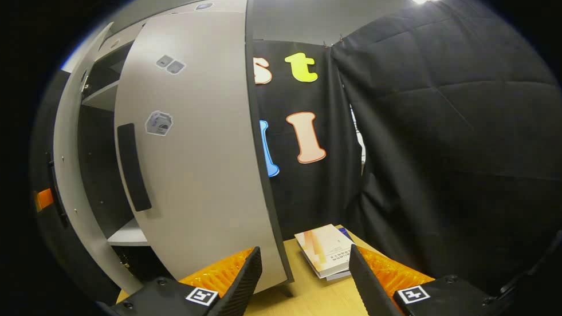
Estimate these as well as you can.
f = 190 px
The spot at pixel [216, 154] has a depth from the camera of 317 mm.
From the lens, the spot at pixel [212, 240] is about 311 mm away.
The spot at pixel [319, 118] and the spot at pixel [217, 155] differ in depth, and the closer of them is the spot at pixel [217, 155].
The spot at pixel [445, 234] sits 457 mm from the camera.
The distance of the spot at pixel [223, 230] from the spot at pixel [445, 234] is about 823 mm.
